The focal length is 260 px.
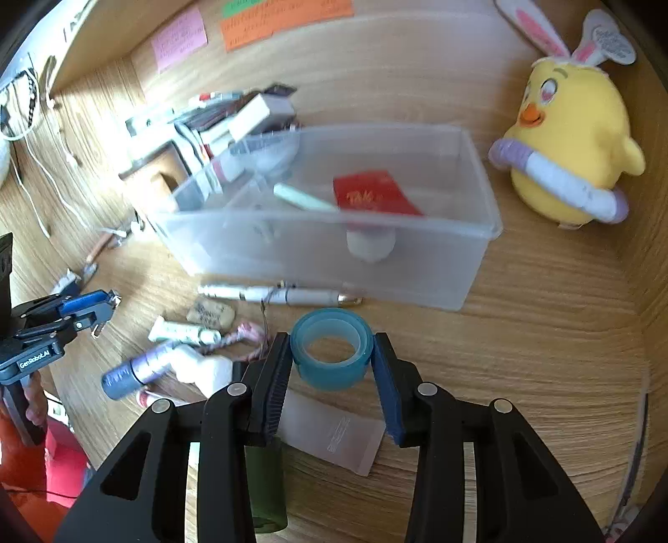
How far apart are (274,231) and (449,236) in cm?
9.9

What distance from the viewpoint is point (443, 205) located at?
234 millimetres

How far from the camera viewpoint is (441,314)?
161 mm

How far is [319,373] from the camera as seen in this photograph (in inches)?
4.11

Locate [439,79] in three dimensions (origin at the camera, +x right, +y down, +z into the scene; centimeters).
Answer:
(13.7, -24.8, 23.0)

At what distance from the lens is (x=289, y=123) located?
326 millimetres

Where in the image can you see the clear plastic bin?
[417,267]

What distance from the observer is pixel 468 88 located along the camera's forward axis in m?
0.22

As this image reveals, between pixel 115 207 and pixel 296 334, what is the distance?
0.53 meters

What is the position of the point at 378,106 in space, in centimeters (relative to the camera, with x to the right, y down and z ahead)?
(6.6, -23.2, 29.0)

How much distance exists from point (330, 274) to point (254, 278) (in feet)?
0.25

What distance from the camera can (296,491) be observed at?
0.342 ft

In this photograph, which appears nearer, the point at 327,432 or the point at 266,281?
the point at 327,432

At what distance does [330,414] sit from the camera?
0.438 ft

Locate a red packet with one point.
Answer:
(375, 196)

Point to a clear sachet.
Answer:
(334,435)

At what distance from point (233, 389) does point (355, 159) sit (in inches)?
9.89

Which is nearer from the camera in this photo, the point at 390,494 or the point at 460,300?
the point at 390,494

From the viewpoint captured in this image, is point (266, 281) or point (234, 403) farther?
point (266, 281)

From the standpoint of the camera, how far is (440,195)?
0.801 ft

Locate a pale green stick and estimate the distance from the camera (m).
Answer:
(302,199), 0.254 m

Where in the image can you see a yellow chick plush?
(572, 155)
